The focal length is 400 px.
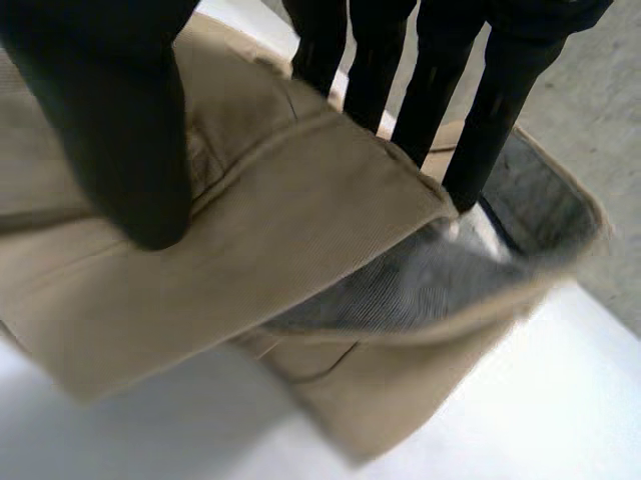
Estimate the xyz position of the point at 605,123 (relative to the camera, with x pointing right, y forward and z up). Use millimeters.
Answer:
(366, 496, 144)

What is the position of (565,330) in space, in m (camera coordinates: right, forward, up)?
(0.276, 0.434, -0.104)

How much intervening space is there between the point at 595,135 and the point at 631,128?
36 mm

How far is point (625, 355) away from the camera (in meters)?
0.467

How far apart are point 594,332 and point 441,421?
31.5 cm

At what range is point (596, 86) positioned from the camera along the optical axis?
493mm

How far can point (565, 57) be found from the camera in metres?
0.504

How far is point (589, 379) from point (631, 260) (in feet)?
0.695

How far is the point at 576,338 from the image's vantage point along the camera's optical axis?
436 millimetres

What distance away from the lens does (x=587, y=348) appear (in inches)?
17.15

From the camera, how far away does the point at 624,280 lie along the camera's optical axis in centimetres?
52.2

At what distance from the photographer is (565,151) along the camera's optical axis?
52.5 cm

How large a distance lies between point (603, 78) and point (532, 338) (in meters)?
0.346

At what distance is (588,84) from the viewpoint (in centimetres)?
49.7

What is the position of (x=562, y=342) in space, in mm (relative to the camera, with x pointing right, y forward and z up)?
(261, 416, -113)

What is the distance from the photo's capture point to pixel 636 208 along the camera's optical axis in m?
0.497
